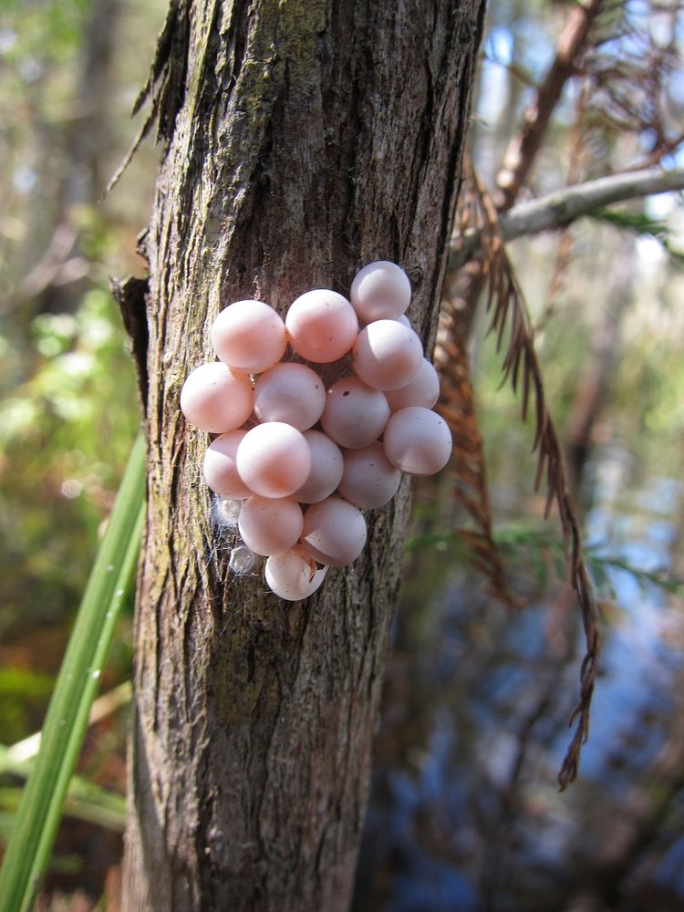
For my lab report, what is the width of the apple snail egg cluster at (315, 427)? Roughly 1.6 centimeters
